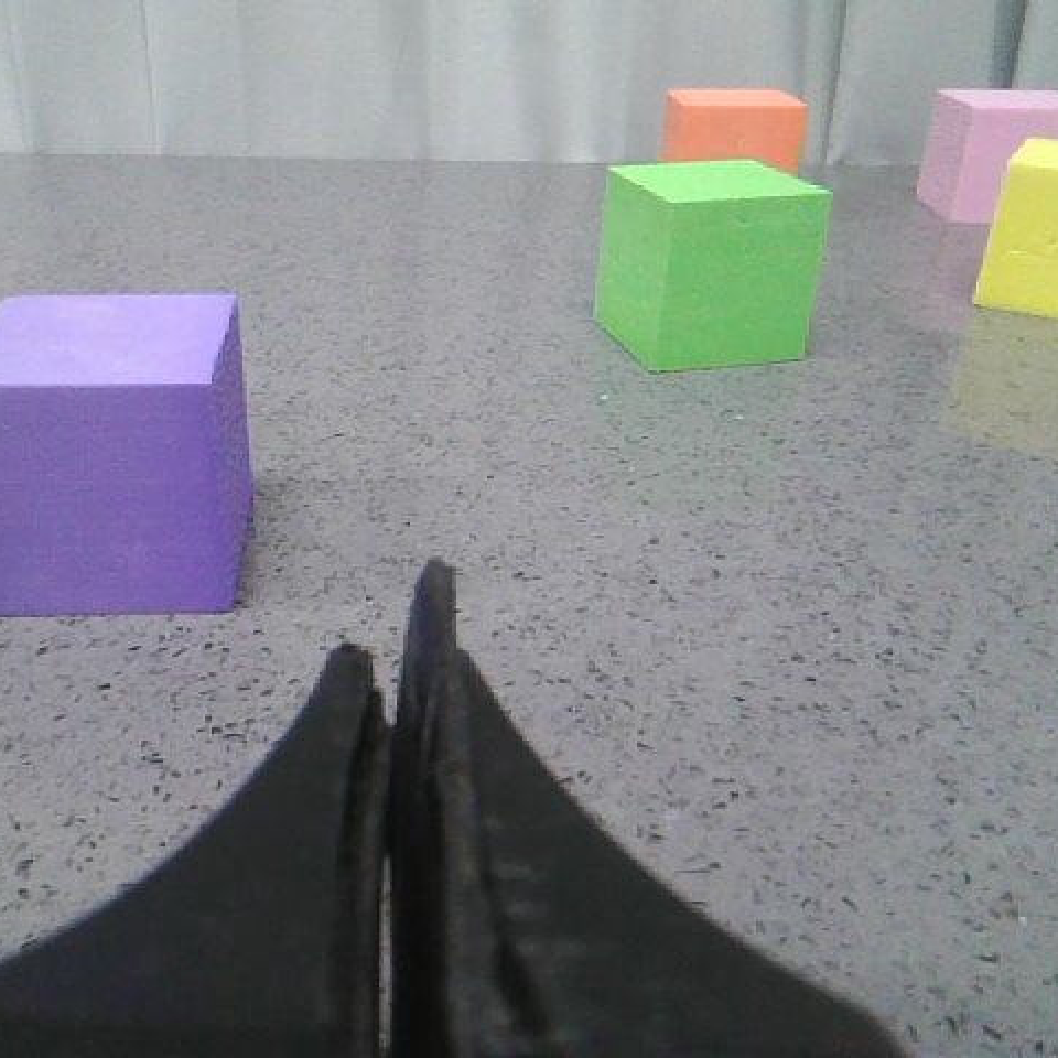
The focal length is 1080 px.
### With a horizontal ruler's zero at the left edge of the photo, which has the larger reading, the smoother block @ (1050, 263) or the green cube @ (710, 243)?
The smoother block.

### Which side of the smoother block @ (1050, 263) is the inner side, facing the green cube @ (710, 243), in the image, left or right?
Left.

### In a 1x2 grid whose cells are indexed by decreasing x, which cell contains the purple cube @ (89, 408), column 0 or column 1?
Column 1.

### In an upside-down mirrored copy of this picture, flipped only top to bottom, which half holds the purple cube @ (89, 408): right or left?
Left.

